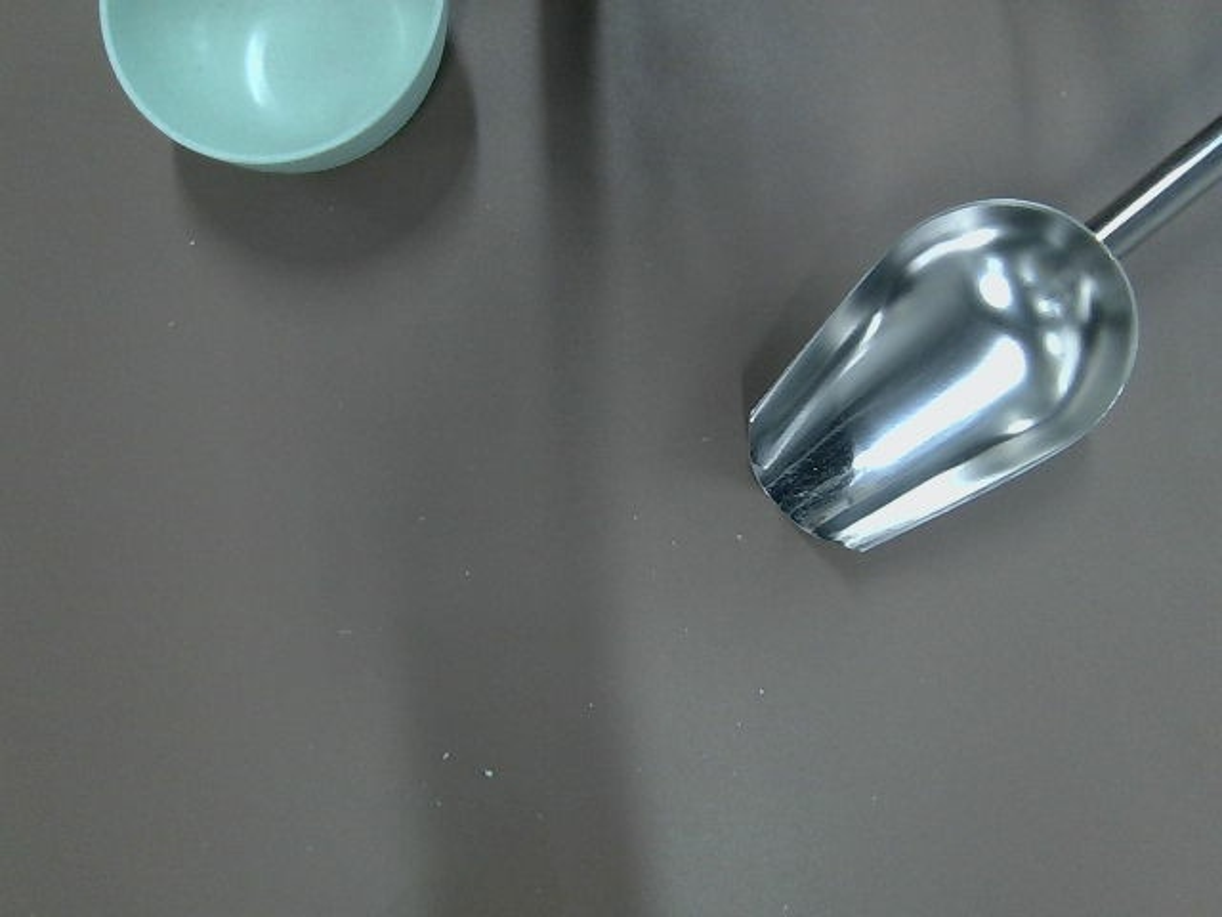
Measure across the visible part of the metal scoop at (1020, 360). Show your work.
Physical size ≈ 9.8 cm
Edges: (944, 213), (1066, 447)
Apparent size = √((1066 - 944)² + (447 - 213)²) = 264 px
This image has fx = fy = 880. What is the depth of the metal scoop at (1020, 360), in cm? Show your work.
Distance from the camera = focal length × physical size / apparent size = 880 × 9.8 / 264 = 32.7 cm
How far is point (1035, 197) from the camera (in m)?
0.36
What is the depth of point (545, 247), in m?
0.38
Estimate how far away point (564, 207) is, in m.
0.38
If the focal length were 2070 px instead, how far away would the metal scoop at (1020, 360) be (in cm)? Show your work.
Distance from the camera = focal length × physical size / apparent size = 2070 × 9.8 / 264 = 76.8 cm
